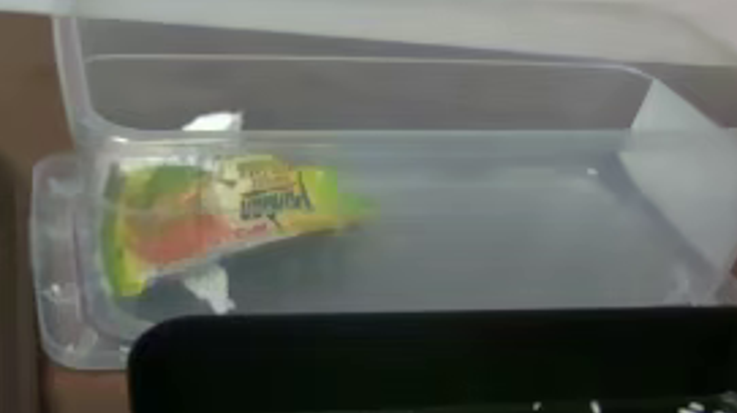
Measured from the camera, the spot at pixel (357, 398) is 13.0 inches away.
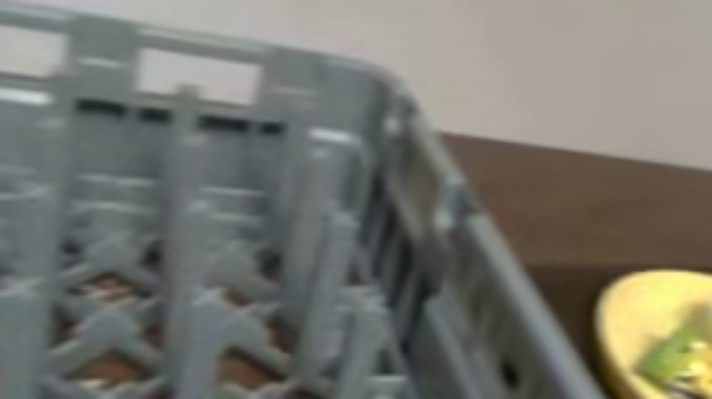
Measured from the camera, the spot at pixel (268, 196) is 18.6 inches away.
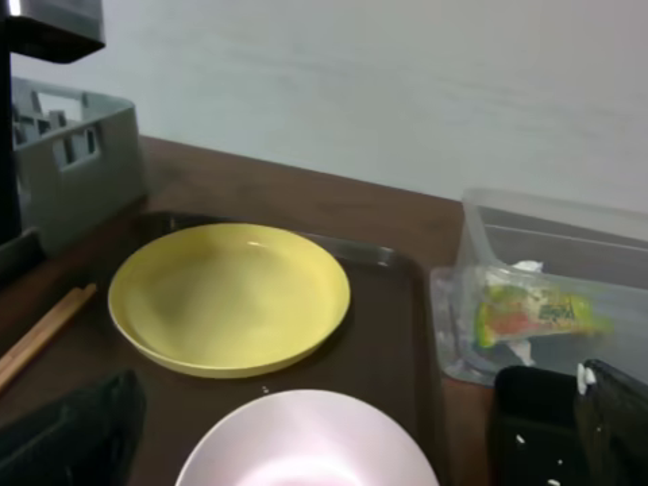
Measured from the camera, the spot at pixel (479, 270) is 11.8 inches away.
